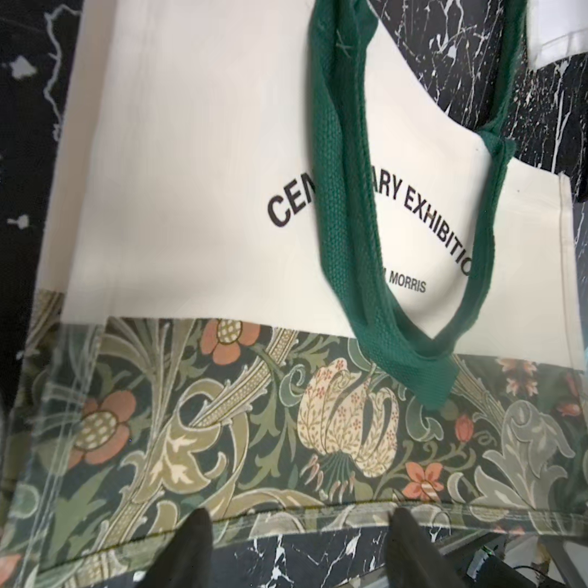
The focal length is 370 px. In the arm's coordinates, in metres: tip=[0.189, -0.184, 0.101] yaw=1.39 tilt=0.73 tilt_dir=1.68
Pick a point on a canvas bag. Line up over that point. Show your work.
Canvas bag: at (191, 233)
Going straight down, the gripper lands at: (179, 408)
Gap right in the image ≈ 0.013 m
Gap up in the image ≈ 0.065 m
Image right, in the arm's axes = (cos(yaw), sin(yaw)) = (cos(1.39), sin(1.39)) = (0.180, 0.984)
Image up, in the arm's axes = (-sin(yaw), cos(yaw)) = (-0.984, 0.180)
Move = gap right × image right + gap up × image up = 0.013 × (0.180, 0.984) + 0.065 × (-0.984, 0.180) = (-0.062, 0.024) m
Target = tip + move = (0.189, -0.184) + (-0.062, 0.024) = (0.127, -0.160) m
Length of the move = √((-0.062)² + 0.024²) = 0.066 m
Already lined up (within 0.02 m)? 0.066 ≥ 0.02, so no
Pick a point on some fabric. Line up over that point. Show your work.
Fabric: at (570, 25)
Going straight down, the gripper lands at: (179, 408)
Gap right in the image ≈ 0.333 m
Gap up in the image ≈ 0.204 m
Image right, in the arm's axes = (cos(yaw), sin(yaw)) = (cos(1.39), sin(1.39)) = (0.180, 0.984)
Image up, in the arm's axes = (-sin(yaw), cos(yaw)) = (-0.984, 0.180)
Move = gap right × image right + gap up × image up = 0.333 × (0.180, 0.984) + 0.204 × (-0.984, 0.180) = (-0.141, 0.364) m
Target = tip + move = (0.189, -0.184) + (-0.141, 0.364) = (0.048, 0.180) m
Length of the move = √((-0.141)² + 0.364²) = 0.390 m
Already lined up (within 0.02 m)? 0.390 ≥ 0.02, so no
